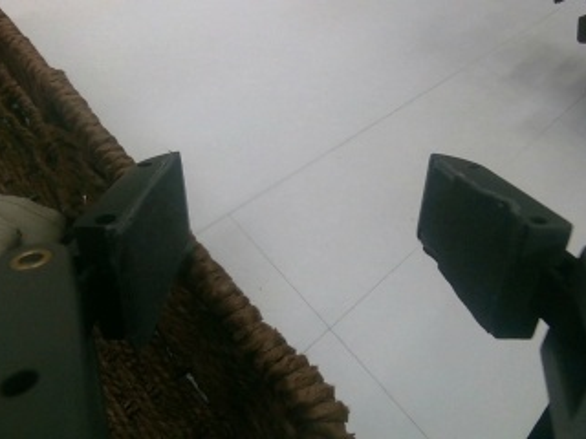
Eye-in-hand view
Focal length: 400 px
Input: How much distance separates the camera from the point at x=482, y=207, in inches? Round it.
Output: About 3 inches
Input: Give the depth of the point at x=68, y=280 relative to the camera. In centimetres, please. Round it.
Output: About 7 centimetres
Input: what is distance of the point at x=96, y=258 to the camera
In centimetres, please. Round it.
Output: About 7 centimetres
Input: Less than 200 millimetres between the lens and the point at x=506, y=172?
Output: No
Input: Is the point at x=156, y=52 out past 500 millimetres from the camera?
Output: No
